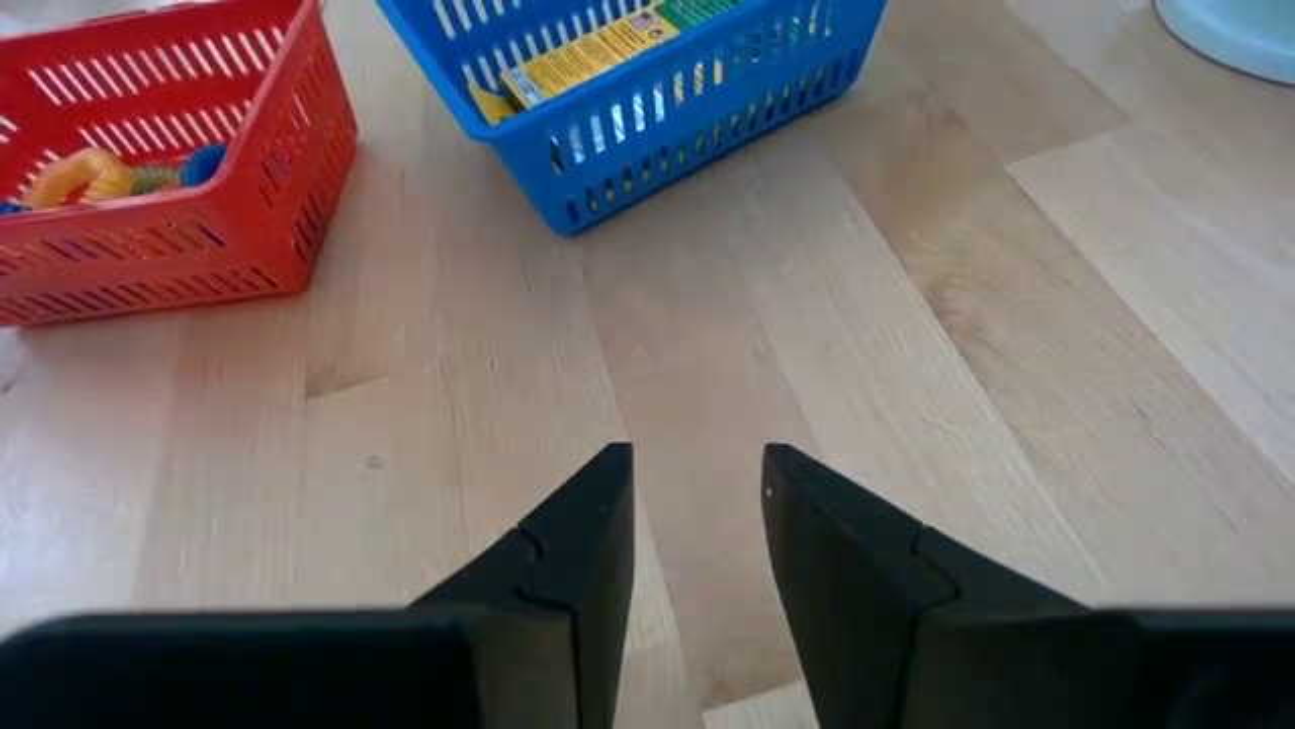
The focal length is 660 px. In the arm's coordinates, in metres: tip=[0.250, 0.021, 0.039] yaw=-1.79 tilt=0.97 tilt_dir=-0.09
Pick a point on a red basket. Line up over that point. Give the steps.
Red basket: at (154, 84)
Spot straight below the gripper: (735, 576)
Gap right in the picture ≈ -0.214 m
Gap up in the picture ≈ 0.192 m
Picture right, in the arm's axes = (cos(yaw), sin(yaw)) = (cos(-1.79), sin(-1.79)) = (-0.217, -0.976)
Picture up, in the arm's axes = (-sin(yaw), cos(yaw)) = (0.976, -0.217)
Move = gap right · picture right + gap up · picture up = -0.214 · (-0.217, -0.976) + 0.192 · (0.976, -0.217) = (0.234, 0.167) m
Goal = tip + move = (0.250, 0.021) + (0.234, 0.167) = (0.484, 0.188) m
Length of the move = √(0.234² + 0.167²) = 0.287 m
Already lined up (within 0.02 m)? 0.287 ≥ 0.02, so no
